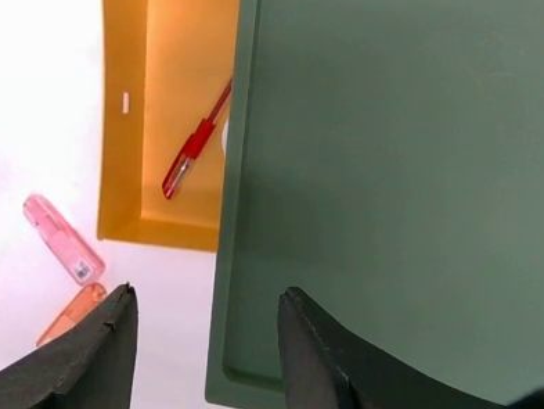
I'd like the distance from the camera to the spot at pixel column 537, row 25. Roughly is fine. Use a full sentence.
The range from the camera to the spot at pixel column 537, row 25 is 6 inches.
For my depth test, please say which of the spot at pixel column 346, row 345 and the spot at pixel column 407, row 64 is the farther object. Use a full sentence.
Of the spot at pixel column 346, row 345 and the spot at pixel column 407, row 64, the one with the larger depth is the spot at pixel column 407, row 64.
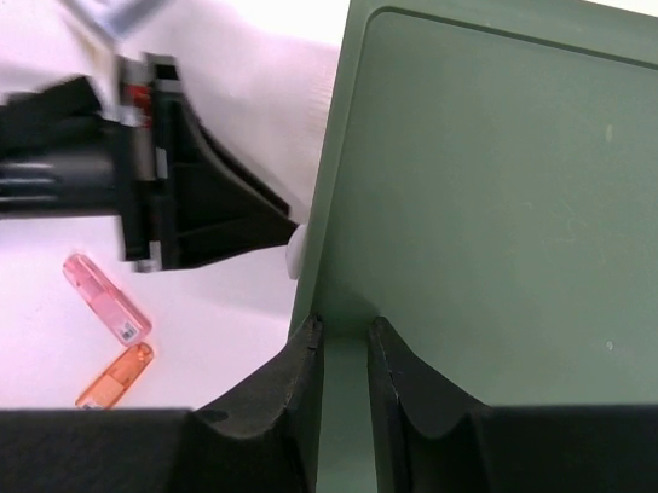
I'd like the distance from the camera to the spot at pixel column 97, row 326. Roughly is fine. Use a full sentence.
The range from the camera to the spot at pixel column 97, row 326 is 16 inches.
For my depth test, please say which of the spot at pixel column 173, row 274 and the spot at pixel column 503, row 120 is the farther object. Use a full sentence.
Of the spot at pixel column 173, row 274 and the spot at pixel column 503, row 120, the one with the larger depth is the spot at pixel column 173, row 274.
